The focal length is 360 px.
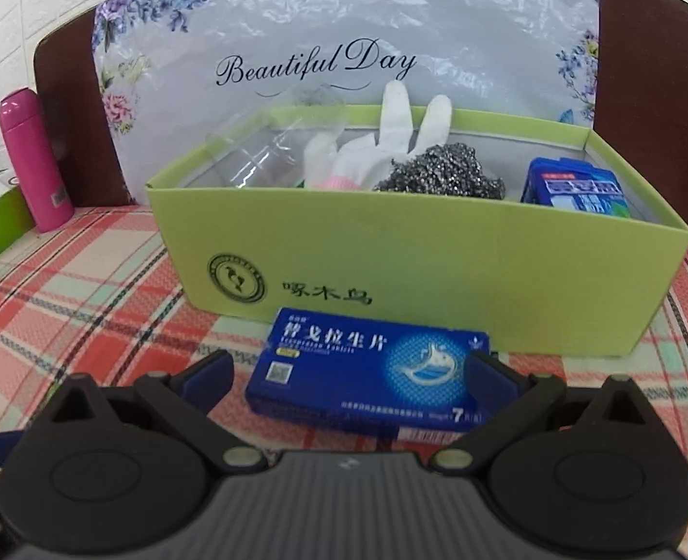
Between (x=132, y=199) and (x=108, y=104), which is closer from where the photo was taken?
(x=108, y=104)

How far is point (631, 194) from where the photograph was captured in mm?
158

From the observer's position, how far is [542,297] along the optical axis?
0.15 metres

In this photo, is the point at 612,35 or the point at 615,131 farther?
the point at 615,131

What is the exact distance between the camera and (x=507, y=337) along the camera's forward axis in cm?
17.1

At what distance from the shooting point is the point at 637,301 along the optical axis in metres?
0.13

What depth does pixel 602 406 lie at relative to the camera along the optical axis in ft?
0.21

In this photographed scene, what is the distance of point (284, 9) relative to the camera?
22.5 centimetres

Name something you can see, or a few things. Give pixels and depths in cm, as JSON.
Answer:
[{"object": "flat blue medicine box", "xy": [370, 368], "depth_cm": 15.7}, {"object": "blue pack", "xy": [578, 189], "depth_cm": 14.2}, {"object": "steel scourer", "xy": [443, 169], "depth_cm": 16.6}, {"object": "white glove", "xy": [394, 131], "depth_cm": 24.0}, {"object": "lime-green cardboard box", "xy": [443, 262], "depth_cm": 15.0}]

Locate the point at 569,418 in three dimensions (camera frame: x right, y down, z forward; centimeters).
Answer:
(5.8, 3.7, 7.5)

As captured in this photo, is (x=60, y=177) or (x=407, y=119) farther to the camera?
(x=60, y=177)

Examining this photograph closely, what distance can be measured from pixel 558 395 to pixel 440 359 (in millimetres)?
82

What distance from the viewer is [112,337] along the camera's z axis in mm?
201

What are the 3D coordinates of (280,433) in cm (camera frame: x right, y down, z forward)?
(-2.9, 7.0, 15.3)

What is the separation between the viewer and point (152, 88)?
0.924 ft

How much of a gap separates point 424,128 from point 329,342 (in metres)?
0.16

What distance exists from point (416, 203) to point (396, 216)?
0.01 metres

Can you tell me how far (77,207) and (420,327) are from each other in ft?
1.63
